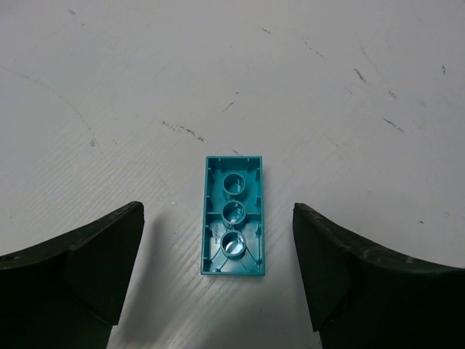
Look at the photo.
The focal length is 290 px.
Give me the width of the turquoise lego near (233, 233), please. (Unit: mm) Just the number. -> 32
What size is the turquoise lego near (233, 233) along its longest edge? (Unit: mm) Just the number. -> 63
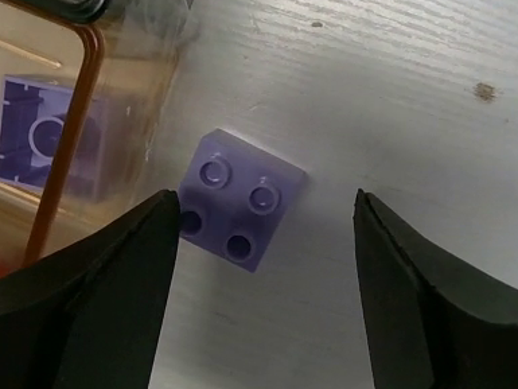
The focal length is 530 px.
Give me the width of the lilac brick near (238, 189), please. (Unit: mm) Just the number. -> 31
